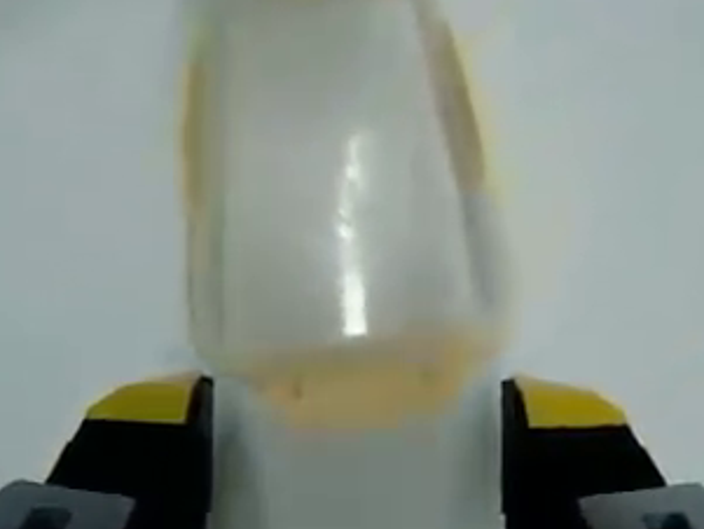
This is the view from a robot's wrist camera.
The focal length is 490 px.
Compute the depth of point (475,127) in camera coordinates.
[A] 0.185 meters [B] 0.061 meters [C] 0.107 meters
A
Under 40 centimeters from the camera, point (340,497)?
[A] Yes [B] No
A
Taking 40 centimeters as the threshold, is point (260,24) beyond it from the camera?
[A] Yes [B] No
B
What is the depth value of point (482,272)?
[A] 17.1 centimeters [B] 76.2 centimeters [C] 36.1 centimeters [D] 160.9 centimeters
A
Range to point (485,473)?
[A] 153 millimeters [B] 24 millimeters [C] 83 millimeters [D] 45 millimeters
A
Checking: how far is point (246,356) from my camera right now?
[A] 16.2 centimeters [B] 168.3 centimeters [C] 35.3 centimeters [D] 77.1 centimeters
A
